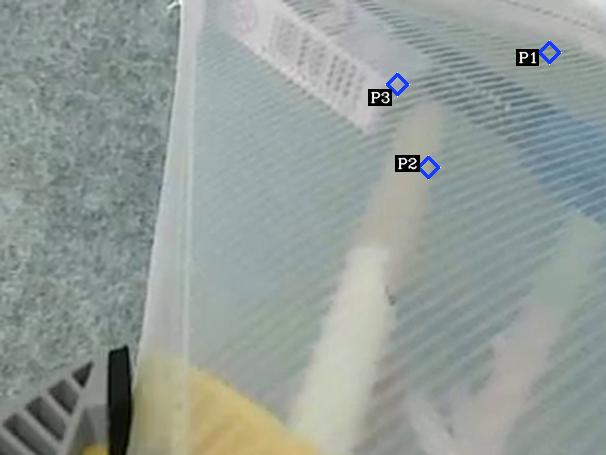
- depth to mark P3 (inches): 7.3
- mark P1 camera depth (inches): 7.5
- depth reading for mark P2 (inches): 7.1
